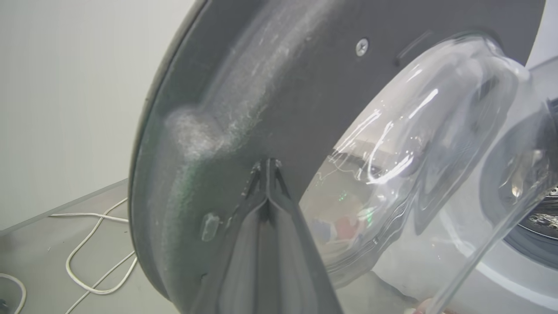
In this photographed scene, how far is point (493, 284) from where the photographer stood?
1.386ft

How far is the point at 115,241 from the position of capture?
64.6cm

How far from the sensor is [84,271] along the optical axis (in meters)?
0.571

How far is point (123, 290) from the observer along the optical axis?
54.3 cm

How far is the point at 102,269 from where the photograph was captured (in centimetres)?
58.0

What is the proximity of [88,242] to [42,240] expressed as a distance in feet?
0.507

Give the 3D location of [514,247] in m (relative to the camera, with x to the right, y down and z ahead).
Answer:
(0.466, 0.189, 0.394)

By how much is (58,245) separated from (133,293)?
31.6 cm

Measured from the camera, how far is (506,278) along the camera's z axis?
412 millimetres

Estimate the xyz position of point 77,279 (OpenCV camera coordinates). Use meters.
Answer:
(-0.537, 0.343, 0.548)

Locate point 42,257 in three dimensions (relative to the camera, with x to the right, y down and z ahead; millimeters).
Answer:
(-688, 310, 589)

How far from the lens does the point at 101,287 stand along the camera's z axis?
1.785ft

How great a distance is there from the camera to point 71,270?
569 millimetres

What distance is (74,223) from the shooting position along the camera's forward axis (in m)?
0.690
